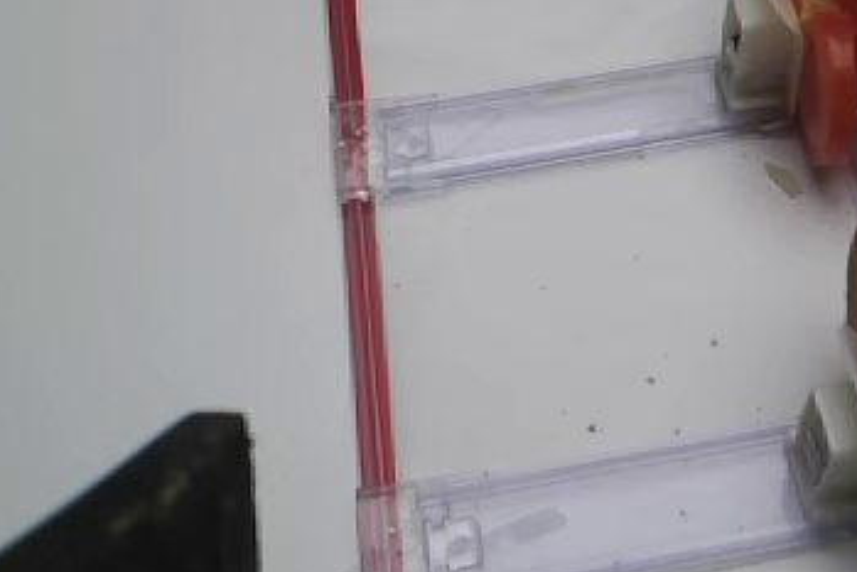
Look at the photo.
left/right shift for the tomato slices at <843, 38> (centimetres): right: 8.0
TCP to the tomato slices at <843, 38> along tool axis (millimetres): 239
